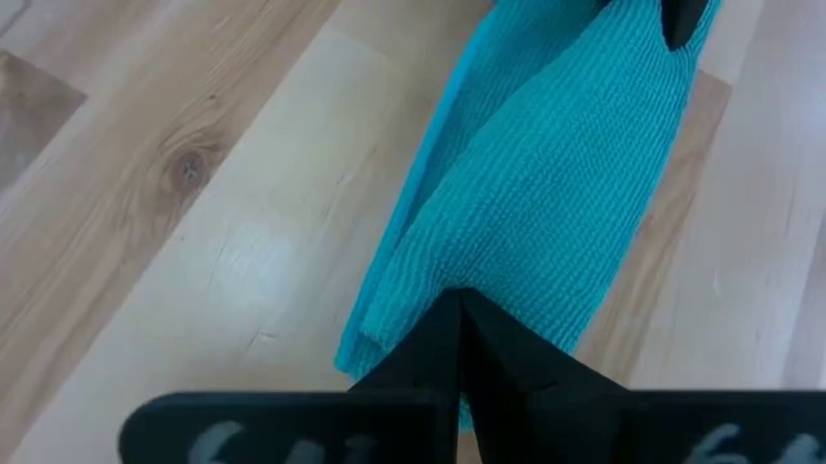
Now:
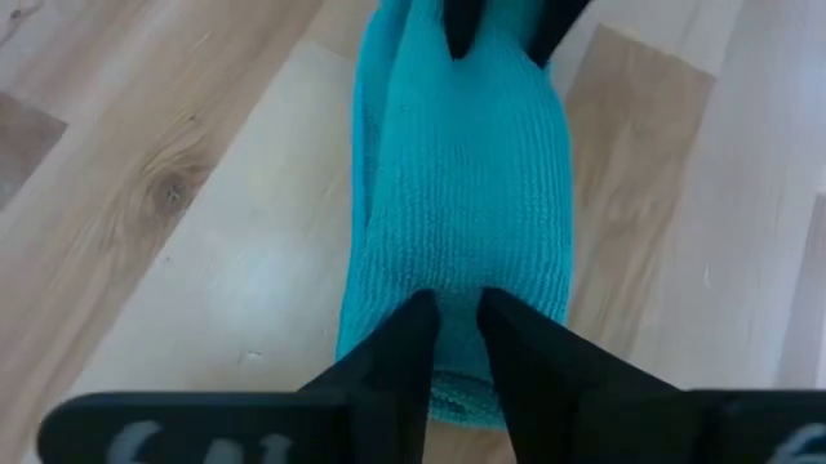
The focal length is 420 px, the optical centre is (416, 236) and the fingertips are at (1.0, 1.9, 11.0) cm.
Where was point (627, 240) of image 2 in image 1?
[642, 239]
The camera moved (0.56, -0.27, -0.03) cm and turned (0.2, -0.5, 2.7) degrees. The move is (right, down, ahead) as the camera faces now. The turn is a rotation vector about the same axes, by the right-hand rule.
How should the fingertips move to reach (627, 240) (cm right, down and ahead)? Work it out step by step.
In image 1: (642, 239)
Lens distortion: small
Corrected for the turn = (642, 239) rotated by (-0.2, 0.5, -2.7) degrees = (647, 230)
Shift in x = 647 - 627 = 20 px
Pixels from centre = 647 - 416 = 231 px
Depth = (focal length * move right - pixels from centre * move ahead) / shift = (420 * 0.56 - 231 * (-0.03)) / 20 = (235.2 - (-6.93)) / 20 = 242.13 / 20 = 12.1 cm
Right of the camera = (x - centre x) * depth / focal length = (627 - 416) * 12.1 / 420 = 6.1 cm
Down from the camera = (y - centre y) * depth / focal length = (240 - 236) * 12.1 / 420 = 0.1 cm
Offset = (right, down, depth) - fingertips = (6.1, 0.1, 12.1) - (1.0, 1.9, 11.0) = (5.1, -1.8, 1.1) cm
If I closed now, would that point be between the fingertips? no
